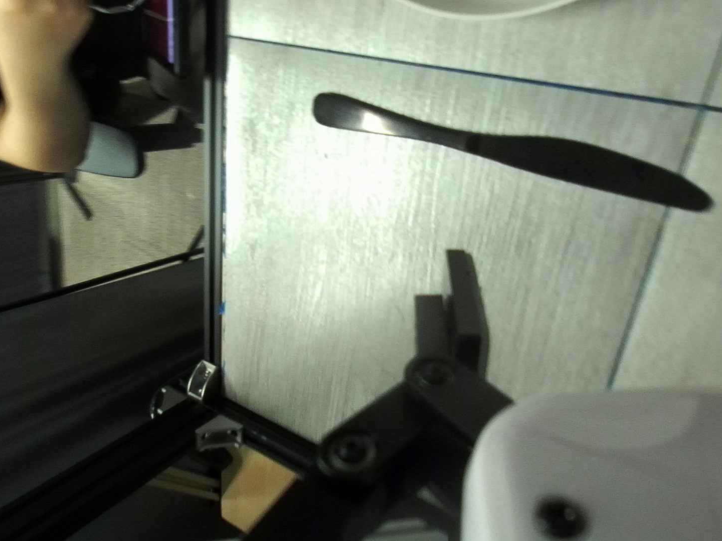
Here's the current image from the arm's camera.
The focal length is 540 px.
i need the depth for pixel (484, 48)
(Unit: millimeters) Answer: 285 millimeters
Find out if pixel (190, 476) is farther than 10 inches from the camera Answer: yes
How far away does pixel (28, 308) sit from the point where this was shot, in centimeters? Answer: 126.8 centimeters
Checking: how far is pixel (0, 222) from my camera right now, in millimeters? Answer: 2000 millimeters
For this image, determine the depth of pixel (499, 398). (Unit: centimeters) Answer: 10.0 centimeters
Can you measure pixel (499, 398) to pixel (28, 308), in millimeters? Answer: 1398 millimeters
